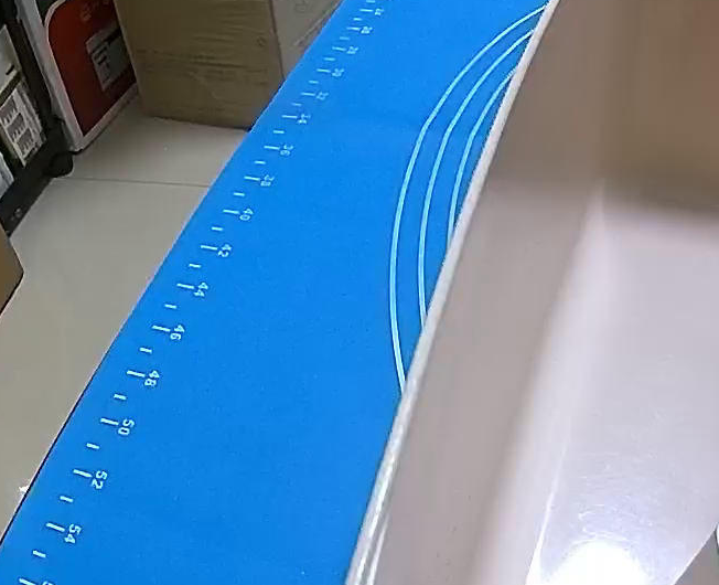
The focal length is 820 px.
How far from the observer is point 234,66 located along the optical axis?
989 mm

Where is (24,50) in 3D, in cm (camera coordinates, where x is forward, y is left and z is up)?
(93.1, 40.8, 31.1)

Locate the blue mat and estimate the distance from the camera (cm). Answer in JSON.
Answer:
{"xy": [260, 338], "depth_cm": 26.9}

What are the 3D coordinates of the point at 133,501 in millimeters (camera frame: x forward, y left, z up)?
(231, 67, -60)

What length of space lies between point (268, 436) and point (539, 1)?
0.276 m

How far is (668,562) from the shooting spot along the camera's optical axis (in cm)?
20.2

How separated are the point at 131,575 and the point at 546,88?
166 mm

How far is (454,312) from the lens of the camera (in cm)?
12.5

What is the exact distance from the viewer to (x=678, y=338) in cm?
25.1

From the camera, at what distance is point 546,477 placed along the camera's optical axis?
0.220m

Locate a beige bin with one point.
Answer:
(614, 51)

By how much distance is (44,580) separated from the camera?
21.6 centimetres

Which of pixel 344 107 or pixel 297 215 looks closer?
pixel 297 215

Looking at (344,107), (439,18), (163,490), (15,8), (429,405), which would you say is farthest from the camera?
(15,8)

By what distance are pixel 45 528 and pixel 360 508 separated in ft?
0.312

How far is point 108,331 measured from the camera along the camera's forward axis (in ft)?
2.803

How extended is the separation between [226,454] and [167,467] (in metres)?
0.019

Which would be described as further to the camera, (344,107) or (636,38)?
(344,107)

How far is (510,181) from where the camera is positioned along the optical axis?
15.6cm
